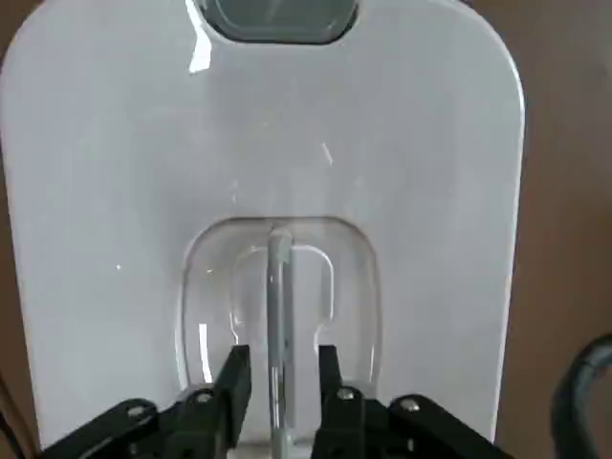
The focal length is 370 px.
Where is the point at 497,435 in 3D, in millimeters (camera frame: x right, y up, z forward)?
(203, -218, 390)

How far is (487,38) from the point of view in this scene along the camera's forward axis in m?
0.164

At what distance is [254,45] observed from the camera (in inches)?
6.04

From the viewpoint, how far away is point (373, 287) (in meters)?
0.181

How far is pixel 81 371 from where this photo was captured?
0.169m

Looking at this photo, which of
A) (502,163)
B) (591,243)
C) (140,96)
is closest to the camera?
(140,96)

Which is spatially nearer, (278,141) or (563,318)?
(278,141)

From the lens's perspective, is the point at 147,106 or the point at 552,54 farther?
the point at 552,54

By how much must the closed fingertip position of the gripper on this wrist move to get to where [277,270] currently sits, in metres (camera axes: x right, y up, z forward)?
(-0.005, 0.037, 0.014)

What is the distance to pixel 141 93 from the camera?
0.499 ft

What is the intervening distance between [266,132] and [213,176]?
30mm

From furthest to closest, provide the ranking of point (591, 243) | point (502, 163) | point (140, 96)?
1. point (591, 243)
2. point (502, 163)
3. point (140, 96)

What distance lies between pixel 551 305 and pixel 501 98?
0.289 meters

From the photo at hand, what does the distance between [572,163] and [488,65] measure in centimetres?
24.7

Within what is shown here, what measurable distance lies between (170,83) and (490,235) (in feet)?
0.534

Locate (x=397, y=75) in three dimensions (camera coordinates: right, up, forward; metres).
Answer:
(0.040, 0.069, 0.162)

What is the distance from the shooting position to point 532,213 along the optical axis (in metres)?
0.350

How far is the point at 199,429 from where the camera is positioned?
8.8 cm

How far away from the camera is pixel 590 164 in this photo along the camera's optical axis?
34.8cm

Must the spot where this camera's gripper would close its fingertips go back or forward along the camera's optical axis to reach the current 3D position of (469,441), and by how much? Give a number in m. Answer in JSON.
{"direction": "back", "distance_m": 0.070}

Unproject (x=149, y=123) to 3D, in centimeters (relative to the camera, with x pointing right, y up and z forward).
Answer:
(-6.6, 4.5, 15.5)

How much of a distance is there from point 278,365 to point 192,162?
0.334 feet

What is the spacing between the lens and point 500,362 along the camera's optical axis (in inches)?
7.84

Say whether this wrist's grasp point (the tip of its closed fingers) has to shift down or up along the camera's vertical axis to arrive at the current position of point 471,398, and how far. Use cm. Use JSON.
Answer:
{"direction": "down", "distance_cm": 3.7}

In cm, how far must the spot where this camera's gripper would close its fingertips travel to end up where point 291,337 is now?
2.4

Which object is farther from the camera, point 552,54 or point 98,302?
point 552,54

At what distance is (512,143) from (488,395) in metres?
0.135
